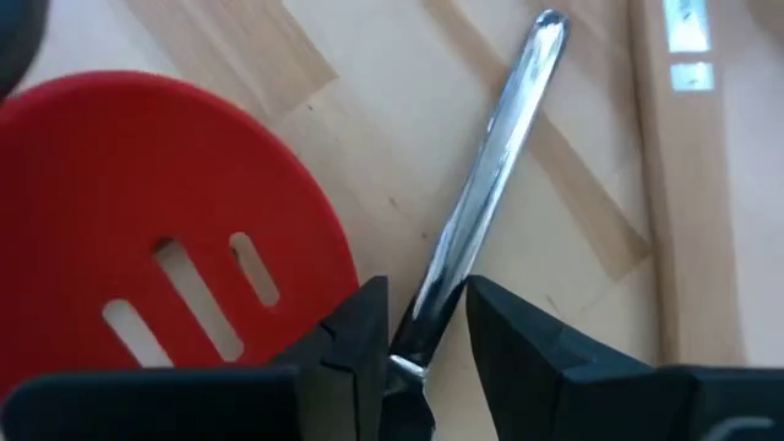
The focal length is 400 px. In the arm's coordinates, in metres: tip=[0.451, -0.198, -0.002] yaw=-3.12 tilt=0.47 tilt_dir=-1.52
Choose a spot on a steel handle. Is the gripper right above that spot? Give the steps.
Steel handle: at (431, 308)
Where the gripper would land: (431, 293)
Offset right in the picture ≈ 0.000 m
Offset up in the picture ≈ -0.004 m
Picture right, in the arm's axes = (cos(yaw), sin(yaw)) = (cos(-3.12), sin(-3.12)) = (-1.000, -0.022)
Picture up, in the arm's axes = (-sin(yaw), cos(yaw)) = (0.022, -1.000)
Move = offset right × picture right + offset up × picture up = 0.000 × (-1.000, -0.022) + (-0.004) × (0.022, -1.000) = (0.000, 0.004) m
Target = tip + move = (0.451, -0.198) + (0.000, 0.004) = (0.451, -0.194) m
Distance to move = √(0.000² + 0.004²) = 0.004 m
Lined up (within 0.02 m)? 0.004 < 0.02, so yes
